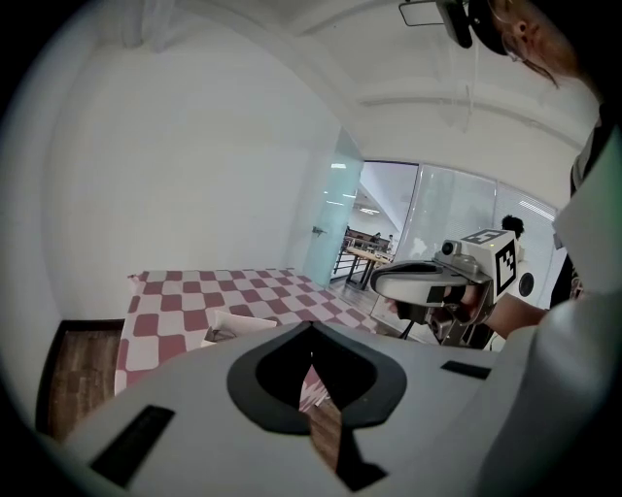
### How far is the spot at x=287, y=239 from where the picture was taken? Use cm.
I'd say 160.5 centimetres.

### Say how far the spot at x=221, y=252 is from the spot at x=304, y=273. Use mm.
I'd say 1095 millimetres.

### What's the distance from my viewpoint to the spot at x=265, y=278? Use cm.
It's about 70.7 centimetres away.

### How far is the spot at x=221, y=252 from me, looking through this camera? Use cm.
The spot at x=221, y=252 sits about 111.7 centimetres away.

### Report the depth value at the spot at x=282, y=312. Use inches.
Looks like 19.2 inches.

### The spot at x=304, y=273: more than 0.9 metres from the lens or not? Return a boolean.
true

